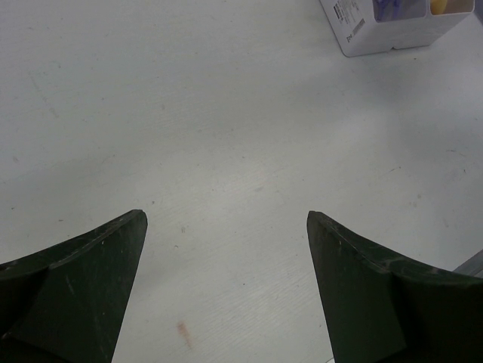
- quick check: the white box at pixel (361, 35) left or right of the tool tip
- Right.
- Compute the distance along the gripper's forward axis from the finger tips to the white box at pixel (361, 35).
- Roughly 13.3 in.
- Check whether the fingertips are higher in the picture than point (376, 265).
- Yes.
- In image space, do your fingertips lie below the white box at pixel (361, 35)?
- Yes.
